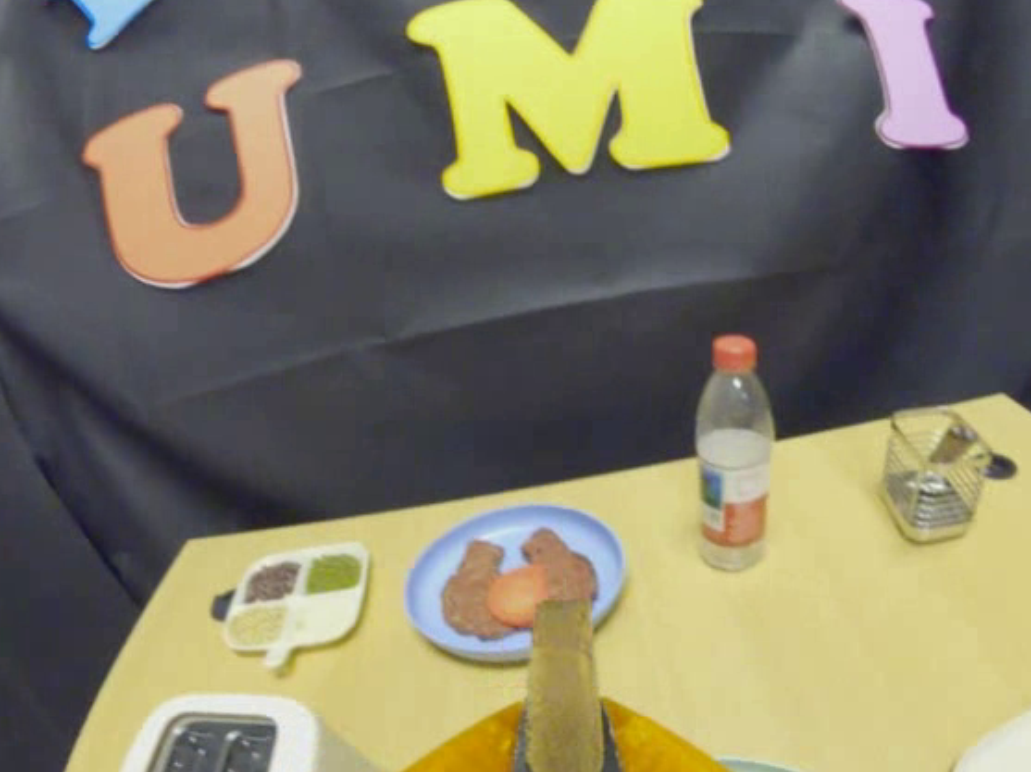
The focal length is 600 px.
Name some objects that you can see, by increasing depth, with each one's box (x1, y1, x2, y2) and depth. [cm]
1. plastic bottle: [696, 335, 774, 570]; 44.2 cm
2. white divided sauce dish: [222, 542, 370, 670]; 49.3 cm
3. orange letter: [83, 59, 302, 289]; 57.2 cm
4. blue plate: [405, 504, 627, 663]; 60.4 cm

